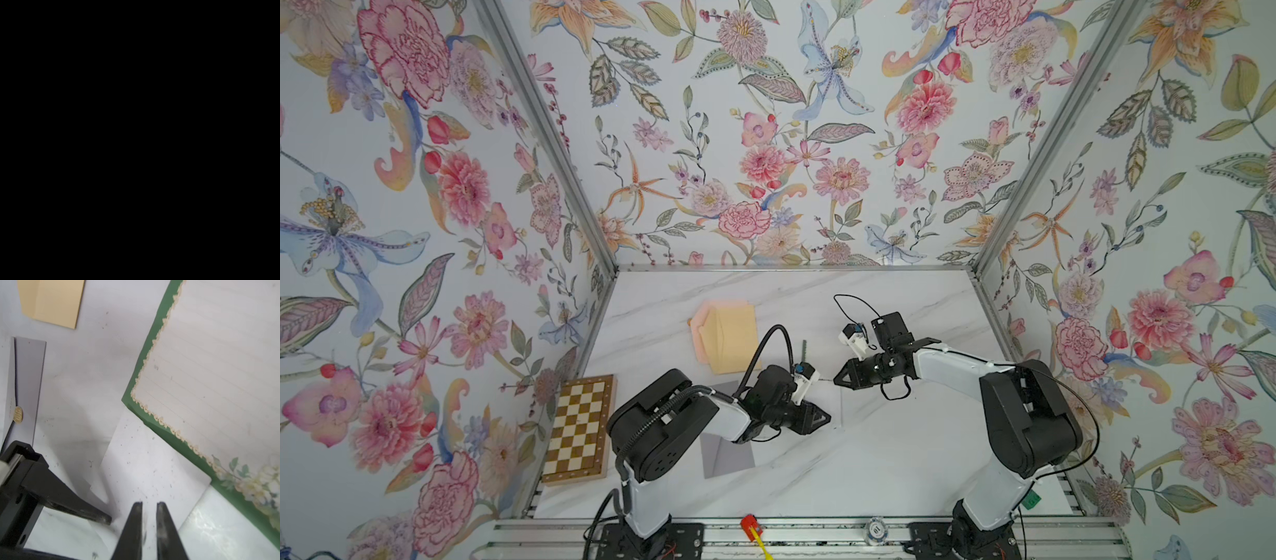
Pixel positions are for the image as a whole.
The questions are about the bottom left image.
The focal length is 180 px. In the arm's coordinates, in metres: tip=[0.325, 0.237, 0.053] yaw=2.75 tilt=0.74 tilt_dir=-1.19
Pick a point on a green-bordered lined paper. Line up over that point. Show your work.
Green-bordered lined paper: at (257, 357)
Going straight down, the gripper lands at: (180, 488)
Error right in the picture ~ 0.050 m
Error up in the picture ~ 0.082 m
Picture right, in the arm's axes = (cos(yaw), sin(yaw)) = (cos(2.75), sin(2.75)) = (-0.924, 0.382)
Picture up, in the arm's axes = (-sin(yaw), cos(yaw)) = (-0.382, -0.924)
Move = error right * picture right + error up * picture up = 0.050 * (-0.924, 0.382) + 0.082 * (-0.382, -0.924) = (-0.078, -0.057) m
Target = tip + move = (0.325, 0.237) + (-0.078, -0.057) = (0.247, 0.180) m
Distance to move = sqrt((-0.078)**2 + (-0.057)**2) = 0.097 m
Already lined up (within 0.02 m)? 0.097 >= 0.02, so no
